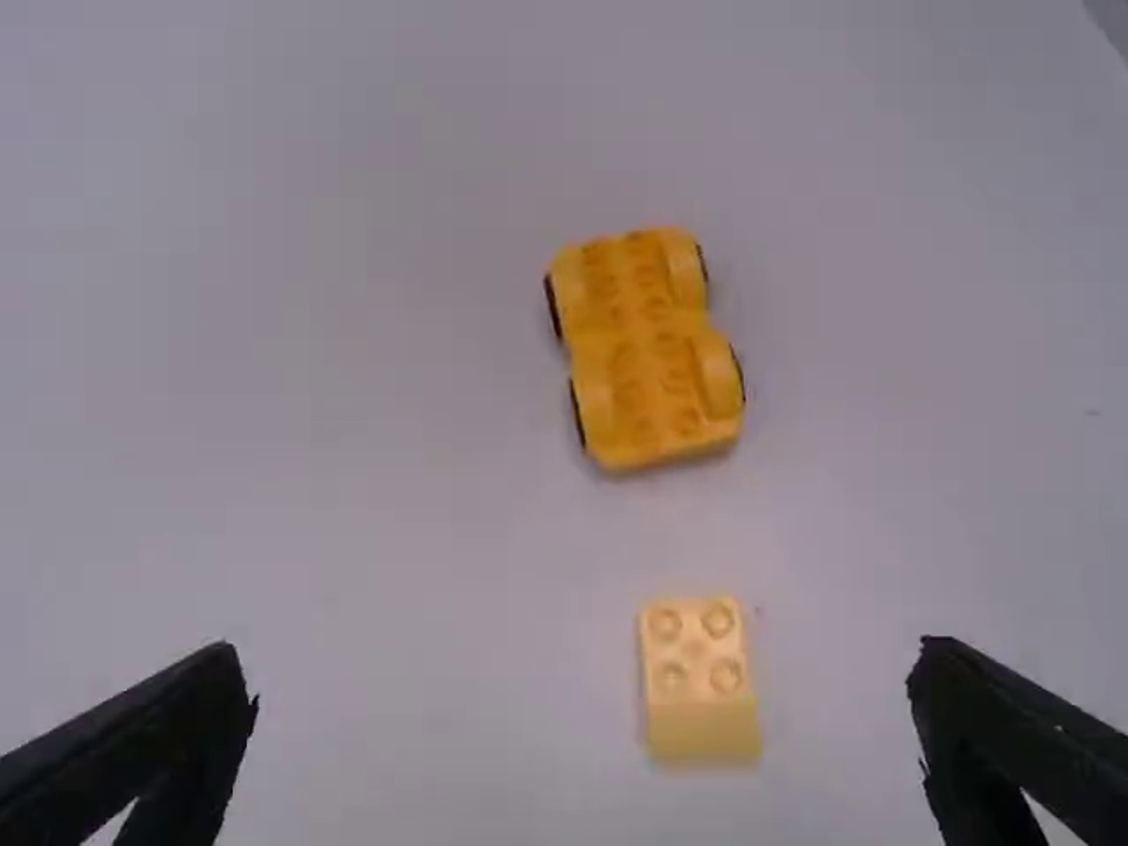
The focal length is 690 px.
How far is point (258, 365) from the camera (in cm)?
29.3
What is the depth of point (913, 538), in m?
0.229
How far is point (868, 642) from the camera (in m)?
0.218
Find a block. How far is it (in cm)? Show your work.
Position in the image: (702, 681)
Edge pixels: (695, 597), (702, 766)
Apparent size = sqrt((702 - 695)^2 + (766 - 597)^2) = 169 px
Physical size: about 5.0 cm
Distance from the camera = focal length * physical size / apparent size = 690 * 5.0 / 169 = 20.4 cm
